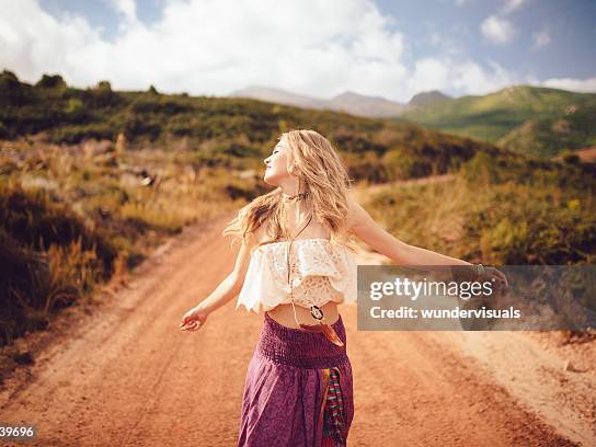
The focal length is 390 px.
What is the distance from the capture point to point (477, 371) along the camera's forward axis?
3617 millimetres

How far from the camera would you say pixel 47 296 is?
4682 mm

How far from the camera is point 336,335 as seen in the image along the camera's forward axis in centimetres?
176

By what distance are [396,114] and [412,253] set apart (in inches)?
1725

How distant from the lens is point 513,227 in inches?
218

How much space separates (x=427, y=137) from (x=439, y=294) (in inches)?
1241

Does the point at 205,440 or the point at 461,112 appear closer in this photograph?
the point at 205,440

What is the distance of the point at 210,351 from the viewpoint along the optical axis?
400 cm

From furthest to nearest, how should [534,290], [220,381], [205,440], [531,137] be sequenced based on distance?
1. [531,137]
2. [534,290]
3. [220,381]
4. [205,440]

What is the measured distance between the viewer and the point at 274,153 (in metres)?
1.90

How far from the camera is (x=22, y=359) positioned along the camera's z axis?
3.63 m

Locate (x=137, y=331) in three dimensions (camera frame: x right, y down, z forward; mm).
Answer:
(-1837, 1234, 4413)

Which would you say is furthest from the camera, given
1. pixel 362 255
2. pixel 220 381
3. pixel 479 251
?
pixel 362 255

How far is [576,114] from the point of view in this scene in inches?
869

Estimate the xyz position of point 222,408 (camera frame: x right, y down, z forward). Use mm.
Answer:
(-604, 1484, 3102)

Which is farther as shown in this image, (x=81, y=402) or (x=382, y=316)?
(x=382, y=316)

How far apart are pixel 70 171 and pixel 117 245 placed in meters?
5.00

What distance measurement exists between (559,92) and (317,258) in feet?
108

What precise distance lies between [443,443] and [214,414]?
171 cm

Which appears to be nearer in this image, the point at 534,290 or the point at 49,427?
the point at 49,427

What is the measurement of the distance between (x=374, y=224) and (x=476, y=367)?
8.50ft

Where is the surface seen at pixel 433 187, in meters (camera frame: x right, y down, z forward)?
(3.16, -0.83, 9.04)

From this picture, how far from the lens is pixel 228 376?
3.54 meters
